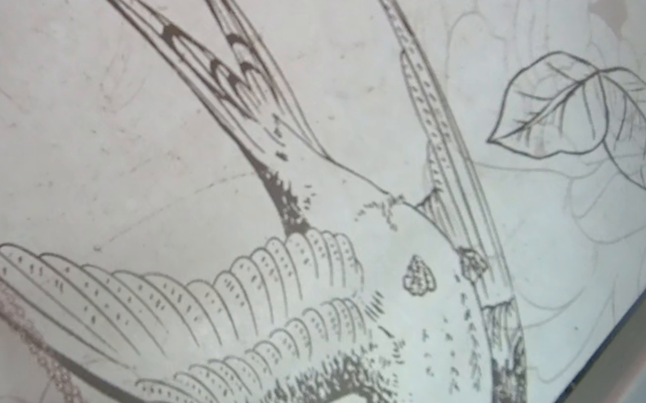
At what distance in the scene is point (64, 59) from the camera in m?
0.103

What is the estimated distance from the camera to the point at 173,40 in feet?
0.379

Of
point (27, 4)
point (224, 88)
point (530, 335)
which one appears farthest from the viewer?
point (530, 335)

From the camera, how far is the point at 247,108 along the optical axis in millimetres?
123

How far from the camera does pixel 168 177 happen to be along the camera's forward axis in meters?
0.112

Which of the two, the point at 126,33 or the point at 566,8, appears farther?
the point at 566,8

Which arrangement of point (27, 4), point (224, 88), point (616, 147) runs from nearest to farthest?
point (27, 4) → point (224, 88) → point (616, 147)

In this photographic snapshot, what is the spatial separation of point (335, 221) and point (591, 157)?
0.076m

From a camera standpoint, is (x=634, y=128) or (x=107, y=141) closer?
(x=107, y=141)

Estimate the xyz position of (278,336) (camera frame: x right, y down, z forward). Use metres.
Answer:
(-0.011, 0.027, 0.121)

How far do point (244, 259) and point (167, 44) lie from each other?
0.154 ft

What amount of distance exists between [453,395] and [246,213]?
0.062 m

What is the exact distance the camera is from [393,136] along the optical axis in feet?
0.462

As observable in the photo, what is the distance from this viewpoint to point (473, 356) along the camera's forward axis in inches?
5.71

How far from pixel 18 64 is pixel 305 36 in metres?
0.066

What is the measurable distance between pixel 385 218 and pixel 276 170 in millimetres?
29

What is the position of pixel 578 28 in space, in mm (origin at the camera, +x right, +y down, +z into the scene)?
(64, -44, 173)

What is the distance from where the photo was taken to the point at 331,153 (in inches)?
5.20

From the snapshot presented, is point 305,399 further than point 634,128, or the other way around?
point 634,128

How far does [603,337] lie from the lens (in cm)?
16.5

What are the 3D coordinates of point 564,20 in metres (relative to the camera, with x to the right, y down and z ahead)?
(0.060, -0.046, 0.171)

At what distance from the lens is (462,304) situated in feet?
0.476

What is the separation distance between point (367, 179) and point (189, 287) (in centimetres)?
4.9
